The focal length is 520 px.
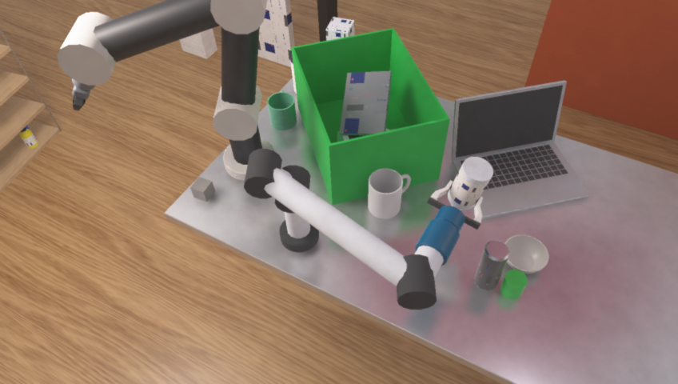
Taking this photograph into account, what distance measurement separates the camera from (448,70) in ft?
9.342

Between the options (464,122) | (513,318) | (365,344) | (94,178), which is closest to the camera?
(513,318)

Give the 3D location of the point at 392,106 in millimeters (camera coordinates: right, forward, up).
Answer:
(166, 1611, 264)

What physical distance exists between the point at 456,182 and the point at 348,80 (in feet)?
1.600

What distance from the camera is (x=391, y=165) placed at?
4.330 feet

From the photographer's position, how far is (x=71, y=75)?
1138 millimetres

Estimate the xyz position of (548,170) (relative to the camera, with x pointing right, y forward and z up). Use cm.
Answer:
(56.5, 141.5, 5.9)

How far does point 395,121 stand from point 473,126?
0.260m

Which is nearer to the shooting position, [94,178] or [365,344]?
[365,344]

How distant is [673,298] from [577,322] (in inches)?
9.35

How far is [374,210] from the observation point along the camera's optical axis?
133.0cm

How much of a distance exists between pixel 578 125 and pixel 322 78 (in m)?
1.573

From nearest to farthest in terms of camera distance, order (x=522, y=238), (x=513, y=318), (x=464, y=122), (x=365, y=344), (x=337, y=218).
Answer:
(x=337, y=218)
(x=513, y=318)
(x=522, y=238)
(x=464, y=122)
(x=365, y=344)

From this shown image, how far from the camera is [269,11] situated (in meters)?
2.684

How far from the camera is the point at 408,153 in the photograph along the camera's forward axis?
51.33 inches

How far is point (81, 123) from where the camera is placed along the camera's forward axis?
2657 mm

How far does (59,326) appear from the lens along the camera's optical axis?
194.8cm

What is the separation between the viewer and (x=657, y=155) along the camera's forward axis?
2412 mm

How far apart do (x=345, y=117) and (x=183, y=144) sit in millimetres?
1363

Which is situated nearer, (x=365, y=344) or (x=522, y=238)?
(x=522, y=238)

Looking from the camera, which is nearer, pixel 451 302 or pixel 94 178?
pixel 451 302

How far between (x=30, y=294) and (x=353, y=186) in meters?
1.477

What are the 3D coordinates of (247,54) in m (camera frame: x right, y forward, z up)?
(-0.202, 1.155, 0.304)
